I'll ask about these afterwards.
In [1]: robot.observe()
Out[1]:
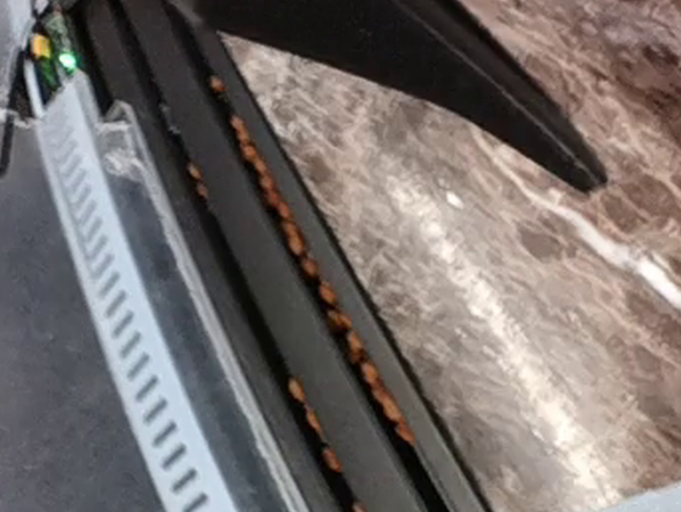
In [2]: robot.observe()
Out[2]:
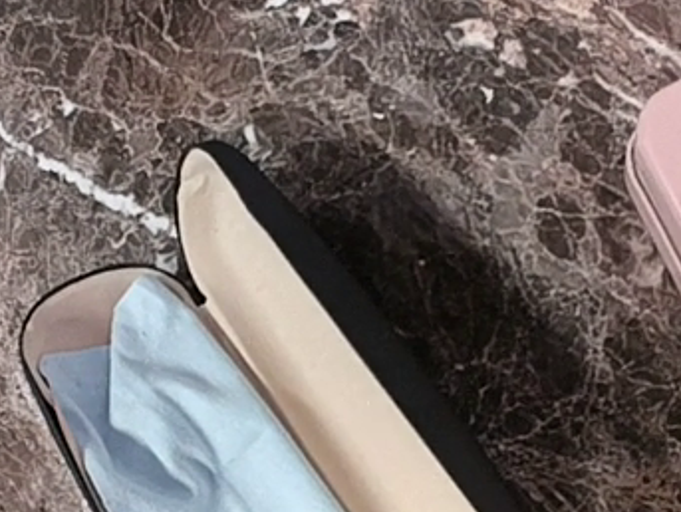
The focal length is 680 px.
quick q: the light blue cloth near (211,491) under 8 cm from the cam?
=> No
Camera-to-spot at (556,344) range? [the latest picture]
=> 18.2 cm.
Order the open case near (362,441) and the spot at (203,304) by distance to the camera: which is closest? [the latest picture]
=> It's the open case near (362,441).
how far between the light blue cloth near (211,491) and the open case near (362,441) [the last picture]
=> It comes to 4.8 cm.
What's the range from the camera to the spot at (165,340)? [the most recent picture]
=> 20.2 cm.
